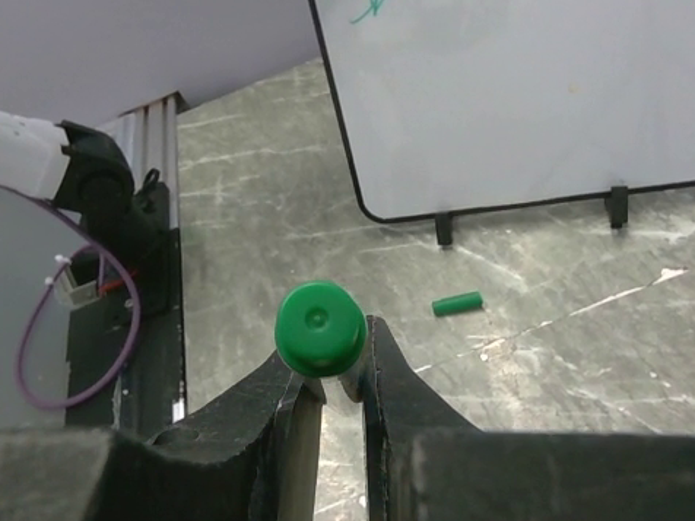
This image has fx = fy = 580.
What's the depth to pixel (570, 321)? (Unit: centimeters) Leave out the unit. 44.8
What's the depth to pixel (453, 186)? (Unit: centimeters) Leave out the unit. 51.7
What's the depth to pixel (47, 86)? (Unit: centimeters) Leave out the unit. 79.4
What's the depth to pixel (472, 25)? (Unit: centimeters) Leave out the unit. 44.6
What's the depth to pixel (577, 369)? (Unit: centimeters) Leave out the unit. 42.3
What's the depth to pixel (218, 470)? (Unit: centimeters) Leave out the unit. 4.7
